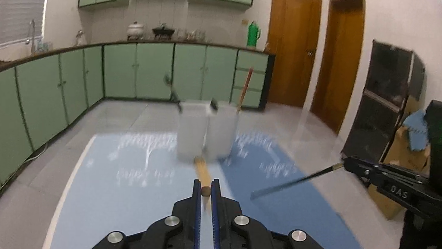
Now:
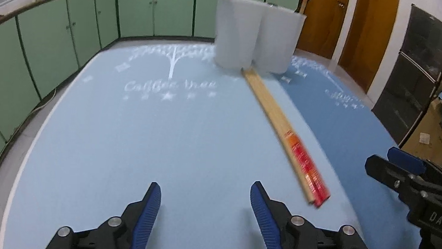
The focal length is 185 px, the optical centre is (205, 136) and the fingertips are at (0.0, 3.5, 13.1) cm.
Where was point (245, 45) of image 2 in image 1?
[196, 142]
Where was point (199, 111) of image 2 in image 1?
[162, 194]
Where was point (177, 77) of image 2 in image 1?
[150, 167]
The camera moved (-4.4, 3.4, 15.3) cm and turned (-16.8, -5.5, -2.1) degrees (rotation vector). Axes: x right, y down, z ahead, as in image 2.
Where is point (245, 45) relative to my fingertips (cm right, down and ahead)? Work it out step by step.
Same point in image 1: (196, 142)
Lens distortion: too large to triangulate
Depth by eye ≈ 27.0 cm
Right of the camera ≈ 6.5 cm
Down from the camera ≈ -14.8 cm
Offset = (right, down, depth) − fingertips = (6.5, -14.8, 27.0) − (0.0, 3.5, 13.1) = (6.5, -18.3, 13.9) cm
Is that point where the fingertips would close? no
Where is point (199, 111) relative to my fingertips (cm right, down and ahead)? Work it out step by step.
Same point in image 1: (162, 194)
Lens distortion: too large to triangulate
Depth by eye ≈ 20.9 cm
Right of the camera = (x − centre x) × depth ÷ focal length = (199 − 205) × 20.9 ÷ 185 = -0.7 cm
Down from the camera = (y − centre y) × depth ÷ focal length = (111 − 136) × 20.9 ÷ 185 = -2.8 cm
Offset = (right, down, depth) − fingertips = (-0.7, -2.8, 20.9) − (0.0, 3.5, 13.1) = (-0.7, -6.3, 7.8) cm
Is that point where the fingertips would close? no
